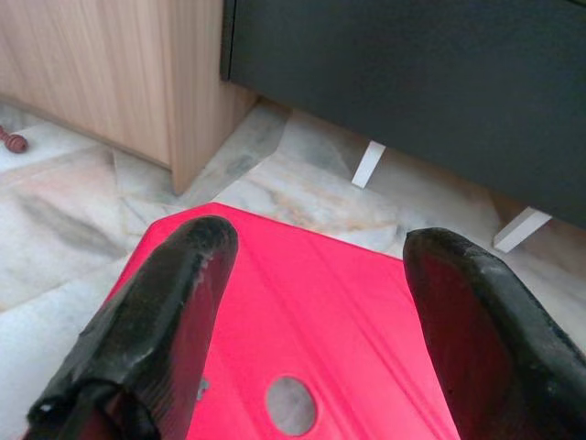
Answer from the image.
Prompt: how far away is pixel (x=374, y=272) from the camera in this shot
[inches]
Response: 11.3 in.

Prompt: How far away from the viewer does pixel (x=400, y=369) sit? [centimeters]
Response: 24.2 cm.

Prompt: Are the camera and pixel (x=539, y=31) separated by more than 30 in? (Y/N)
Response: N.

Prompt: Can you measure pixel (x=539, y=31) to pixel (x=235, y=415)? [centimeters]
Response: 60.7 cm.

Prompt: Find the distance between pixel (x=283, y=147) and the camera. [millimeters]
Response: 976 mm.

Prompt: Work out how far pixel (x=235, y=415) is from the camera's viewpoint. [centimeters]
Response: 20.6 cm.

